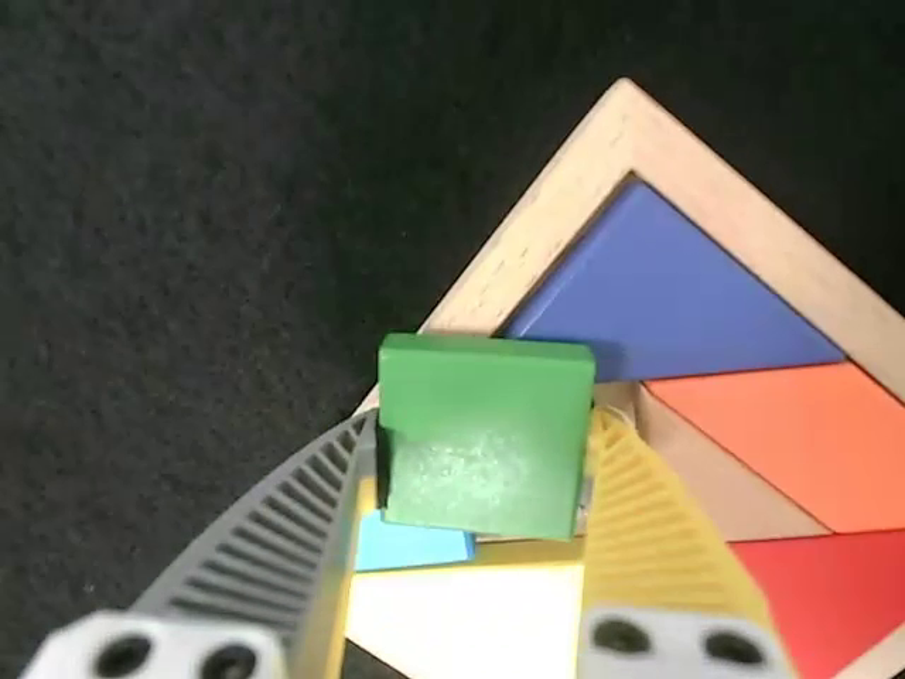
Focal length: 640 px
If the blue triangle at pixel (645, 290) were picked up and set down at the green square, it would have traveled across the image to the left.
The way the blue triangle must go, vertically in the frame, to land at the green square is down.
